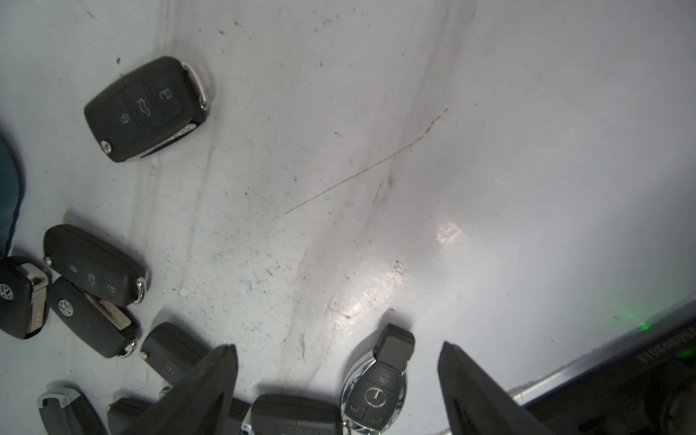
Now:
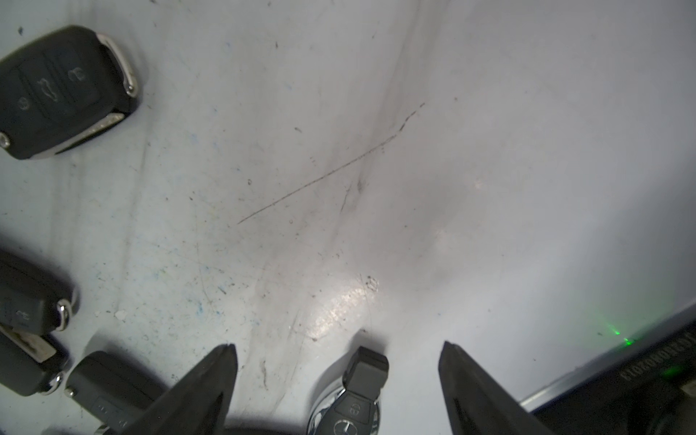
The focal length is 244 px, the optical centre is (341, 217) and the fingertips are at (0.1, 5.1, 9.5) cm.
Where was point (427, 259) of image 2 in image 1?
[450, 246]
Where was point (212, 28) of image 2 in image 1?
[269, 51]
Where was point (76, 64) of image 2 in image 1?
[166, 86]
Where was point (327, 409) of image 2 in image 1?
[359, 377]
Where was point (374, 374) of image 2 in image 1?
[401, 347]
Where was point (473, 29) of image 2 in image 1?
[492, 43]
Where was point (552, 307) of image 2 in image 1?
[568, 291]
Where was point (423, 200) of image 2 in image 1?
[446, 193]
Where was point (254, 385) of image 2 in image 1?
[293, 357]
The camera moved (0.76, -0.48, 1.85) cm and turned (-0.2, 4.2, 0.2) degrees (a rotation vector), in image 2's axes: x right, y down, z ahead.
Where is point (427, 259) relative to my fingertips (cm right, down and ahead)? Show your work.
Match in image 1: (450, 246)
Lens distortion: small, but non-square pixels can throw off triangulation
Estimated depth: about 11.5 cm
Right of the camera: about 4.0 cm
Down from the camera: about 1.8 cm
Offset = (right, down, depth) - fingertips = (4.0, 1.8, 11.5) - (0.1, 5.1, 9.5) = (3.9, -3.3, 2.0) cm
Between the fingers? no
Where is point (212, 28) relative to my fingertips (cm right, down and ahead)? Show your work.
Match in image 1: (269, 51)
Lens distortion: small
With the camera's turn undone = (269, 51) rotated by (0.2, -4.2, -0.2) degrees = (248, 46)
Disparity in x = 248 - 212 = 36 px
Pixels from centre = 248 - 341 = -93 px
Depth = (focal length * move right - pixels from centre * move ahead) / disparity = (244 * 0.76 - (-93) * 1.85) / 36 = (185.44 - (-172.05)) / 36 = 357.49 / 36 = 9.9 cm
Right of the camera: about -5.3 cm
Down from the camera: about -7.2 cm
Offset = (right, down, depth) - fingertips = (-5.3, -7.2, 9.9) - (0.1, 5.1, 9.5) = (-5.4, -12.3, 0.4) cm
Between the fingers? no
